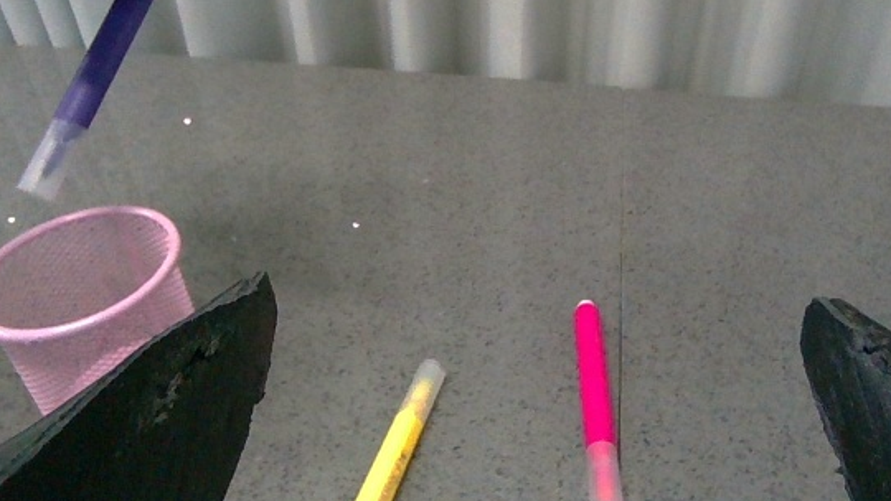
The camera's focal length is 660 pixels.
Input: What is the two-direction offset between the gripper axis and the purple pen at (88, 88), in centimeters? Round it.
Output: Move 19 centimeters to the left and 5 centimeters down.
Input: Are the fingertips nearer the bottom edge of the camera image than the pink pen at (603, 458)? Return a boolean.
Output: False.
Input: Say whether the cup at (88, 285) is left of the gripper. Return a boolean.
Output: True
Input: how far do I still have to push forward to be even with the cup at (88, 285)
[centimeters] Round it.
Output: About 18 centimeters along the axis.
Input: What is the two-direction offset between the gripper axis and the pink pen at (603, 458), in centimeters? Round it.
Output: To center the pink pen at (603, 458) on the tool axis, the gripper moves 5 centimeters to the right and 21 centimeters down.
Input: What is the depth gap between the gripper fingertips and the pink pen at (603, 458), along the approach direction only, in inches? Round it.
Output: 5 inches.
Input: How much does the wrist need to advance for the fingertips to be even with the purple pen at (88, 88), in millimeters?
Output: Around 198 millimeters forward.
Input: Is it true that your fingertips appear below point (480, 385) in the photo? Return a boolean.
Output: False.
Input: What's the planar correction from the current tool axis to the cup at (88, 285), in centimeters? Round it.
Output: The alignment correction needed for the cup at (88, 285) in the tool frame is 21 centimeters to the left and 15 centimeters down.
